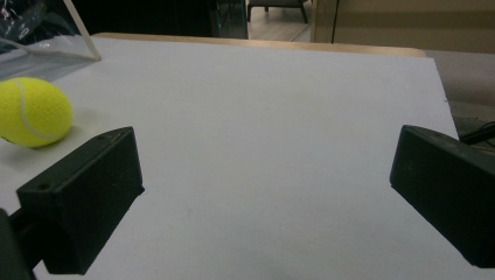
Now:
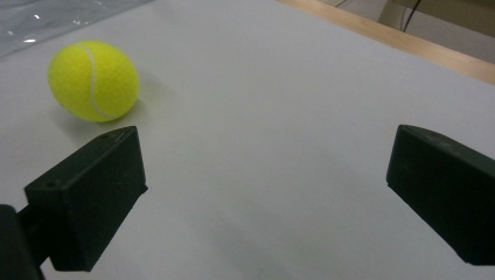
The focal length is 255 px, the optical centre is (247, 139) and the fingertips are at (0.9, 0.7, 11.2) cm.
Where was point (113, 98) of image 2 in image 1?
[45, 116]
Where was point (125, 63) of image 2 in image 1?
[54, 89]
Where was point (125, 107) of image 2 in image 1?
[59, 126]
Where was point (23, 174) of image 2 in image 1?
out of view
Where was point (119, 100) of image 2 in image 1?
[51, 118]
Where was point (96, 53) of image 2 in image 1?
[24, 82]
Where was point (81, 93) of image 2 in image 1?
[12, 115]
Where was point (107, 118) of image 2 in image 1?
[43, 138]
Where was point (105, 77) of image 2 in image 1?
[34, 98]
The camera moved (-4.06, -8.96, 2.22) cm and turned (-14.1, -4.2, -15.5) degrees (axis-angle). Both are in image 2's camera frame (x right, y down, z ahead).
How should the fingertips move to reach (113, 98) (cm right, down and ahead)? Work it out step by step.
Match in image 1: (45, 116)
Lens distortion: small
With the camera's turn undone = (45, 116) rotated by (14.1, 4.2, 15.5) degrees = (81, 0)
Disparity in y = 0 - 98 = -98 px
Pixels from centre = 0 - 139 = -139 px
Depth = (focal length · move down - pixels from centre · move ahead) / disparity = (255 · (-8.96) - (-139) · 2.22) / (-98) = (-2284.8 - (-308.58)) / (-98) = -1976.22 / (-98) = 20.2 cm
Right of the camera = (x - centre x) · depth / focal length = (113 - 247) · 20.2 / 255 = -10.6 cm
Down from the camera = (y - centre y) · depth / focal length = (98 - 139) · 20.2 / 255 = -3.2 cm
From the fingertips = (right, down, depth) - fingertips = (-10.6, -3.2, 20.2) - (0.9, 0.7, 11.2) = (-11.5, -3.9, 9.0) cm
Between the fingers? no
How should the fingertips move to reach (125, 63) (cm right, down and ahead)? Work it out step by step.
Match in image 1: (54, 89)
Lens distortion: small
With the camera's turn undone = (54, 89) rotated by (14.1, 4.2, 15.5) degrees = (93, -28)
Disparity in y = -28 - 63 = -91 px
Pixels from centre = -28 - 139 = -167 px
Depth = (focal length · move down - pixels from centre · move ahead) / disparity = (255 · (-8.96) - (-167) · 2.22) / (-91) = (-2284.8 - (-370.74)) / (-91) = -1914.06 / (-91) = 21.0 cm
Right of the camera = (x - centre x) · depth / focal length = (125 - 247) · 21.0 / 255 = -10.0 cm
Down from the camera = (y - centre y) · depth / focal length = (63 - 139) · 21.0 / 255 = -6.3 cm
From the fingertips = (right, down, depth) - fingertips = (-10.0, -6.3, 21.0) - (0.9, 0.7, 11.2) = (-10.9, -7.0, 9.8) cm
Between the fingers? no
